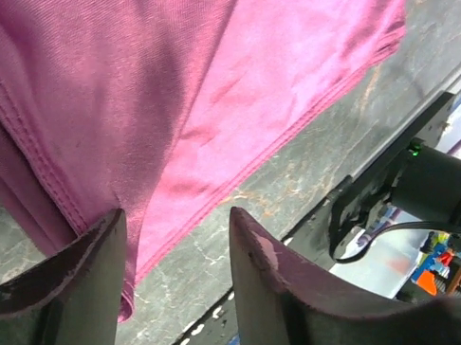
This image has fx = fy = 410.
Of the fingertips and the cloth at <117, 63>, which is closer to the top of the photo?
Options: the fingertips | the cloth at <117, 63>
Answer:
the cloth at <117, 63>
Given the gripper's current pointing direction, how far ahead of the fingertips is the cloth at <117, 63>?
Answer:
2.0 centimetres.
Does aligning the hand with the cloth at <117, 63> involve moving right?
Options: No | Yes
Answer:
No
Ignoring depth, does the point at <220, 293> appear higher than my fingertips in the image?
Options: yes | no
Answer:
no
